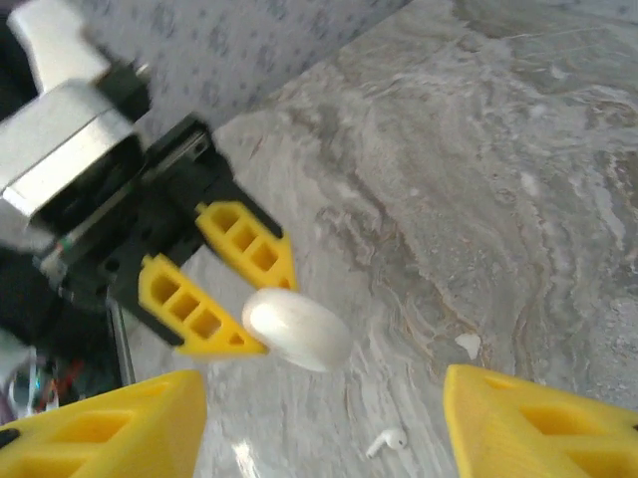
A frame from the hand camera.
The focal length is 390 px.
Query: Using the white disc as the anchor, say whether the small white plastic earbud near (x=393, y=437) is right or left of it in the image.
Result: Right
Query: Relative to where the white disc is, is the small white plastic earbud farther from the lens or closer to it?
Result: Farther
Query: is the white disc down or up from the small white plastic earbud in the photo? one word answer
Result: Up
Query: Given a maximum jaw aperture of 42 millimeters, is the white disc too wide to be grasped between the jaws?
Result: No
